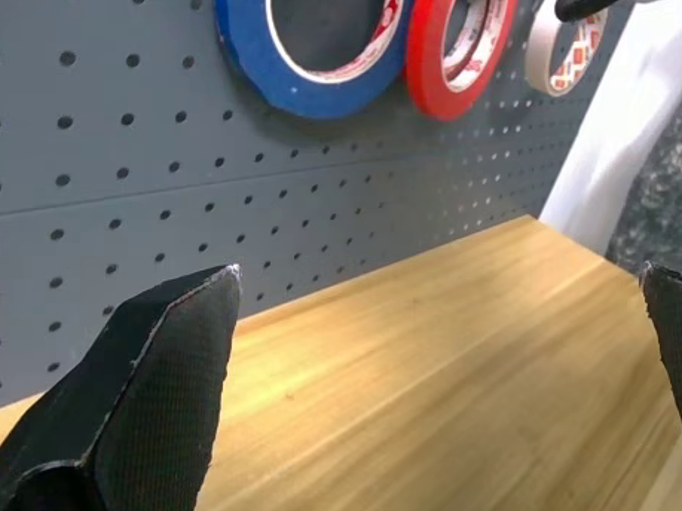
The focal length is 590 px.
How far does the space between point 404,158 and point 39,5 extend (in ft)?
0.823

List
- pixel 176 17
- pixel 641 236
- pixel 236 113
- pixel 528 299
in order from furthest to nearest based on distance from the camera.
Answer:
1. pixel 641 236
2. pixel 528 299
3. pixel 236 113
4. pixel 176 17

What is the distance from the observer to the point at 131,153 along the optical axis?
0.257 metres

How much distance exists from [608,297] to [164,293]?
516mm

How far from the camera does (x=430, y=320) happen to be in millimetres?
429

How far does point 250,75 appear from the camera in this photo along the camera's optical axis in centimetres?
25.3

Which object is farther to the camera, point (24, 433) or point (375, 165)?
point (375, 165)

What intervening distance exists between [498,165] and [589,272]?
144mm

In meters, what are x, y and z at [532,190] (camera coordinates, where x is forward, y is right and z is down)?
(0.606, 0.203, -0.069)

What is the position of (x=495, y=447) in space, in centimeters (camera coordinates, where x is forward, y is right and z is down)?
(34.5, 9.2, 11.4)

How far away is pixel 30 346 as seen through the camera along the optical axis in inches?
11.08

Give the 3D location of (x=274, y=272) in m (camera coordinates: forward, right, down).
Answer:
(0.378, -0.042, 0.011)

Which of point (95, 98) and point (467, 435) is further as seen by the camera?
point (467, 435)

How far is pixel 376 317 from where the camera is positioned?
0.417 meters

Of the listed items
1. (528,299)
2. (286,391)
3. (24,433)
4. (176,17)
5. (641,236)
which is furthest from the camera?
(641,236)

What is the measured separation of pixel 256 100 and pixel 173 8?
6.1 cm

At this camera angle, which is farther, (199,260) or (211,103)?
(199,260)

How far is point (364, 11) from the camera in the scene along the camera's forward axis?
0.292 meters

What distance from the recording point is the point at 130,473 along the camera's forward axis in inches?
2.63

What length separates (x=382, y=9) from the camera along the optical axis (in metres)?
0.299

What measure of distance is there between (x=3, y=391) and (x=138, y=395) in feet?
0.852

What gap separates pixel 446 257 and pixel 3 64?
37.4cm

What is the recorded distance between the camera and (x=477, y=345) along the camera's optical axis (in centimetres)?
41.9
